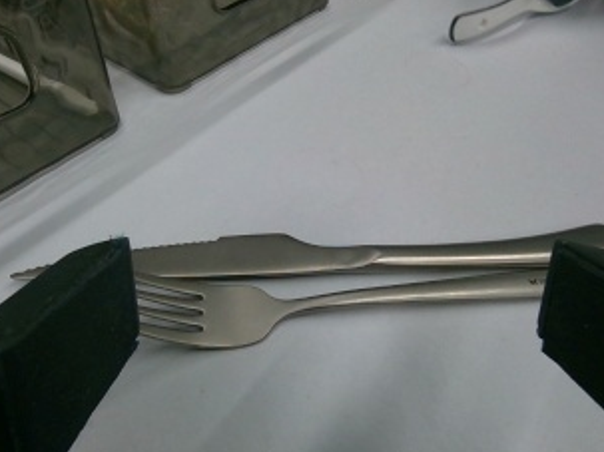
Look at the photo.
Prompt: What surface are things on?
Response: They are on a plain white surface.

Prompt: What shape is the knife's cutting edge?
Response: Serrated, with small teeth

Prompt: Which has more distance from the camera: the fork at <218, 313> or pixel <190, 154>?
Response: pixel <190, 154>

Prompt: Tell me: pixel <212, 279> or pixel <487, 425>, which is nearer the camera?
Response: pixel <487, 425>

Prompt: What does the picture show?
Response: A metal fork and a serrated knife lie side by side between two dark gripper jaws, with translucent containers behind them.

